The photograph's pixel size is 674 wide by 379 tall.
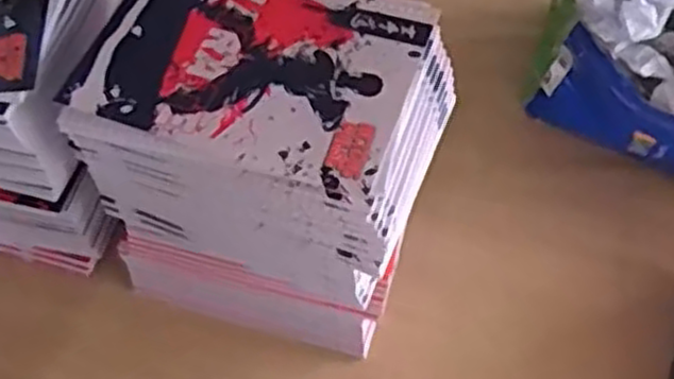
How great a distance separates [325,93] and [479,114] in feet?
1.09

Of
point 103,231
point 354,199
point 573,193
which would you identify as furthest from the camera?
point 573,193

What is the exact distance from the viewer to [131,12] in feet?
1.68

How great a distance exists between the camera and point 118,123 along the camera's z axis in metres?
0.47

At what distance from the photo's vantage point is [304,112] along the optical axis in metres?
0.47

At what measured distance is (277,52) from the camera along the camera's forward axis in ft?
1.63

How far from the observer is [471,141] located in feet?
2.45

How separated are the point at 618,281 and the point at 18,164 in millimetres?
477

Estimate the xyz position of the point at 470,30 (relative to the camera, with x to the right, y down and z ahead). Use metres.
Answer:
(0.146, -0.175, 0.884)

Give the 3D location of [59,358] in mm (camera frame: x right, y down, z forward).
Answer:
(-227, 138, 641)

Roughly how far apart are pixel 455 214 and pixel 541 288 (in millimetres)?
95

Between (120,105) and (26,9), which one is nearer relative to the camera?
(120,105)

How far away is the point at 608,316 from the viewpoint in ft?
2.13

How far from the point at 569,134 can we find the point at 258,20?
1.268 ft

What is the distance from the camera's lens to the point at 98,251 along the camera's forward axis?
2.167 feet

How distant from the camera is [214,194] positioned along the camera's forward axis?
1.593ft

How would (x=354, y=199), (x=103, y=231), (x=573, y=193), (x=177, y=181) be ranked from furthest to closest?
1. (x=573, y=193)
2. (x=103, y=231)
3. (x=177, y=181)
4. (x=354, y=199)

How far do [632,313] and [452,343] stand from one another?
0.15 meters

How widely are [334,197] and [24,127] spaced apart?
208 mm

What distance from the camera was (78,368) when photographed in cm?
63.9

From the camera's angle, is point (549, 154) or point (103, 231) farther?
point (549, 154)

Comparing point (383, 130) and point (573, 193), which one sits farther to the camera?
point (573, 193)

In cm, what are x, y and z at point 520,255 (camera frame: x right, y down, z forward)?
(15.6, 5.6, 68.6)
